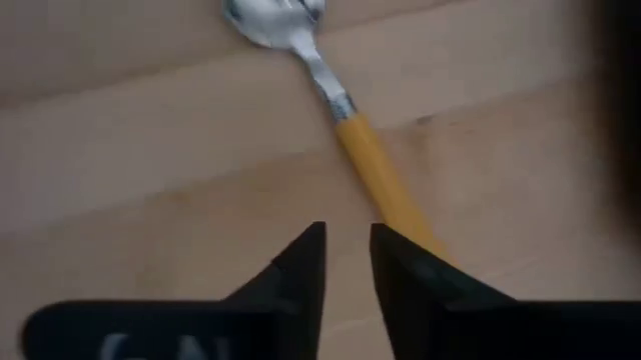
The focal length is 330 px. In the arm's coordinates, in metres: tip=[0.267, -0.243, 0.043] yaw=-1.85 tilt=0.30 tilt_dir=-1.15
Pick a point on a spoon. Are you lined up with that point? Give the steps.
Spoon: at (341, 110)
Going straight down, the gripper lands at: (319, 204)
Offset right in the picture ≈ 0.010 m
Offset up in the picture ≈ 0.045 m
Picture right, in the arm's axes = (cos(yaw), sin(yaw)) = (cos(-1.85), sin(-1.85)) = (-0.276, -0.961)
Picture up, in the arm's axes = (-sin(yaw), cos(yaw)) = (0.961, -0.276)
Move = offset right * picture right + offset up * picture up = 0.010 * (-0.276, -0.961) + 0.045 * (0.961, -0.276) = (0.040, -0.022) m
Target = tip + move = (0.267, -0.243) + (0.040, -0.022) = (0.307, -0.265) m
Distance to move = sqrt(0.040^2 + (-0.022)^2) = 0.046 m
Lined up (within 0.02 m)? 0.046 >= 0.02, so no
